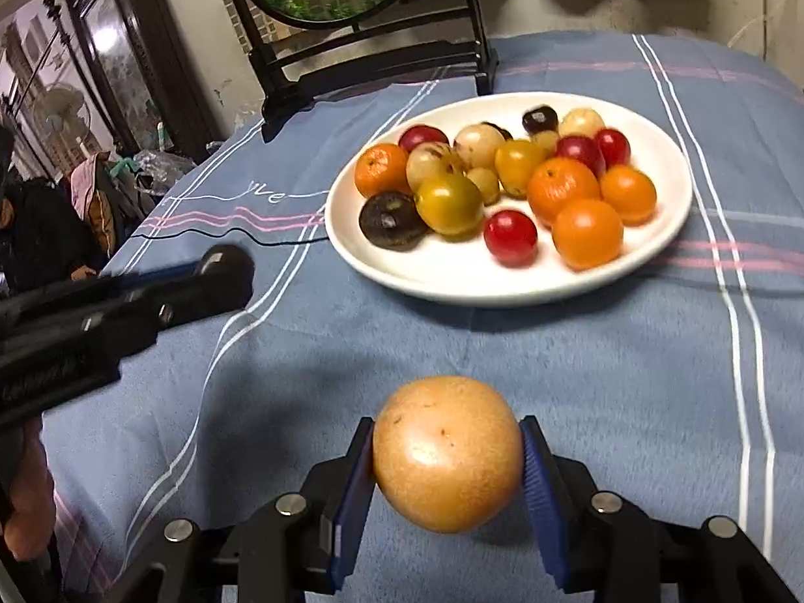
(1) Compared to 6 cm, is the red round fruit seen at (512, 234) wider? Yes or no?
Solution: No.
(2) Grasp planning: width of the tan round fruit seen at (447, 437)? Give it in cm. Just the number.
Solution: 4.0
(3) If you measured from the camera, would the tan round fruit seen at (447, 437) or the white oval plate be closer?
Solution: tan round fruit
(4) If I'm looking through this camera, how far away is the red round fruit seen at (512, 234)? Give it in cm. Just the number.
Solution: 21.5
